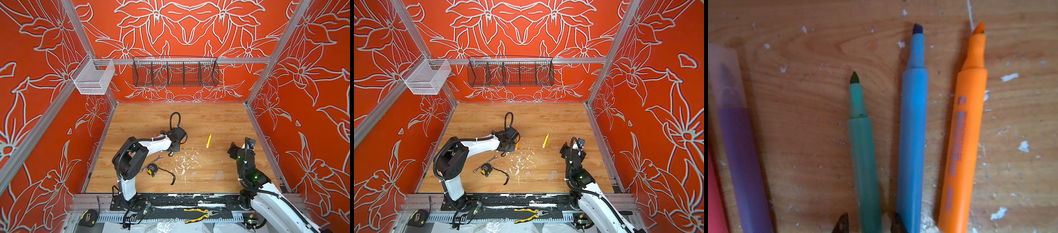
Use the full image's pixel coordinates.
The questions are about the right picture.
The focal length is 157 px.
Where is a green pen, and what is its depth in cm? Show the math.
Position in the image: (862, 148)
Endpoints: (855, 176), (877, 173)
Size in the image = sqrt((877 - 855)**2 + (176 - 173)**2) = 22 px
True size ~ 1.3 cm
Distance = focal length * true size / size in the image = 157 * 1.3 / 22 = 9.3 cm
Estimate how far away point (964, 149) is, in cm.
9.1
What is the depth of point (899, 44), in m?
0.101
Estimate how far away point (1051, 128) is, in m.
0.101
